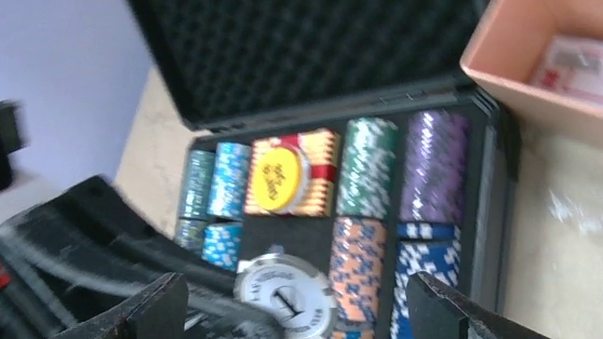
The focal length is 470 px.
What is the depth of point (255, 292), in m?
0.176
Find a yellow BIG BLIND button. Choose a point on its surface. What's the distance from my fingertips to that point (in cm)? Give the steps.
Where the fingertips would meet: pixel (296, 279), depth ≈ 15.0 cm
Yellow BIG BLIND button: pixel (278, 180), depth ≈ 36.5 cm
Ahead = object depth - fingertip depth = 36.5 - 15.0 = 21.5 cm
Right of the fingertips ≈ -1.6 cm
Down from the fingertips ≈ -5.4 cm
Straight-line distance = sqrt(ahead^2 + right^2 + down^2) = sqrt(21.5^2 + (-1.6)^2 + (-5.4)^2) = 22.2 cm
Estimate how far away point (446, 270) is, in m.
0.280
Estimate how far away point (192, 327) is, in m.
0.189
